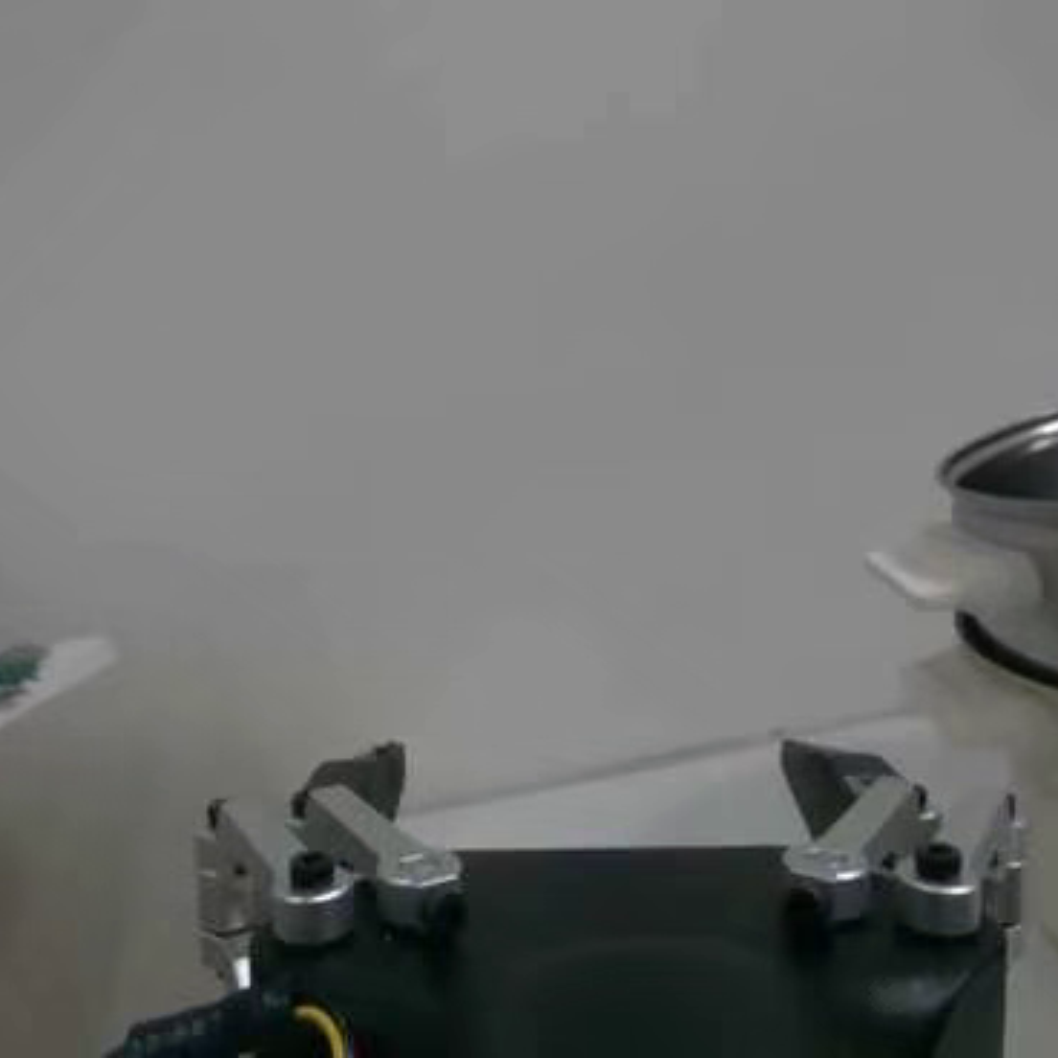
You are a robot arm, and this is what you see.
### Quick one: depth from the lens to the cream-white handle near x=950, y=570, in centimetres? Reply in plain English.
Looking through the camera, the cream-white handle near x=950, y=570 is about 38.2 centimetres away.

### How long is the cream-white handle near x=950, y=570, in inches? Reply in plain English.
Tip to tip, the cream-white handle near x=950, y=570 measures about 2.9 inches.

